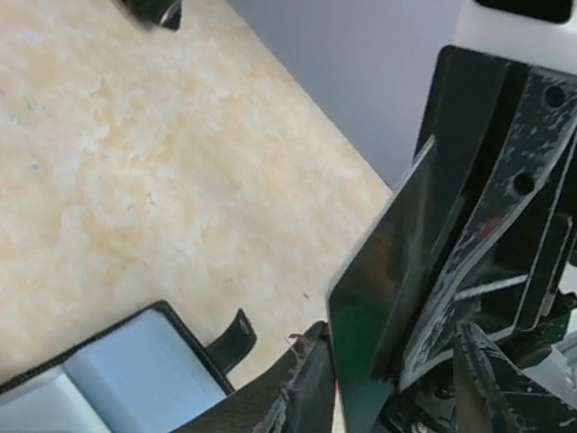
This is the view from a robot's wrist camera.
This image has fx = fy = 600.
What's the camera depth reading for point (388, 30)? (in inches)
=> 28.3
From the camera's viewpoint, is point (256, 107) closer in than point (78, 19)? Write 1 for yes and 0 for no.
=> 0
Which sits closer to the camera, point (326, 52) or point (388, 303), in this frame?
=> point (388, 303)
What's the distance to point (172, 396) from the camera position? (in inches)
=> 13.2
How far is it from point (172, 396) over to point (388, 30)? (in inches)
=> 21.0
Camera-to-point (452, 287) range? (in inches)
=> 7.2
